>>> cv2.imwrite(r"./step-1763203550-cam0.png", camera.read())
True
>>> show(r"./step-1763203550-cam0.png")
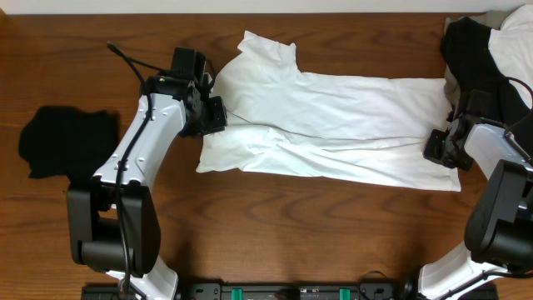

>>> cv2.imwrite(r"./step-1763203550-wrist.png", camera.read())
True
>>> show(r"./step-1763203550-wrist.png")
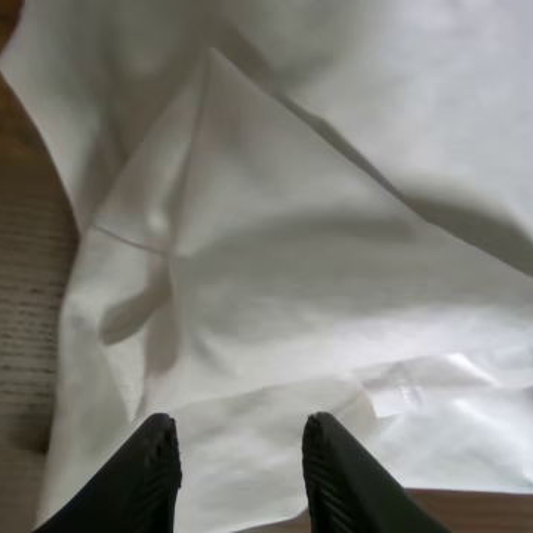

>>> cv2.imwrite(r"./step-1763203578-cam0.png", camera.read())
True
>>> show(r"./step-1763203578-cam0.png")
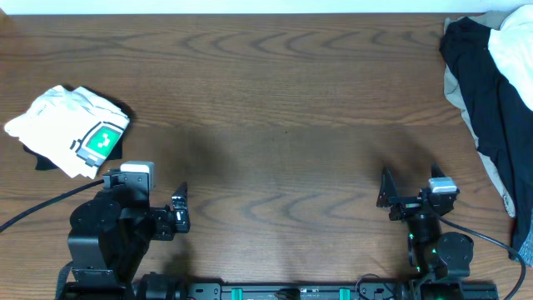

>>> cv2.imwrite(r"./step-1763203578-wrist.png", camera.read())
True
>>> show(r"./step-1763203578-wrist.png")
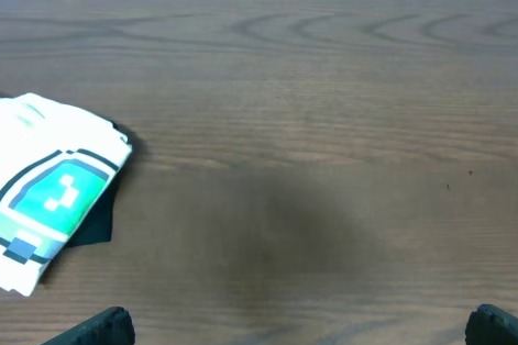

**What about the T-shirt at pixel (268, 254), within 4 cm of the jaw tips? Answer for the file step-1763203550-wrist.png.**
No.

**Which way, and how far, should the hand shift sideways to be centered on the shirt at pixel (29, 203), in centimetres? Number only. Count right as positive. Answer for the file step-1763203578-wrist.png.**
-23.9

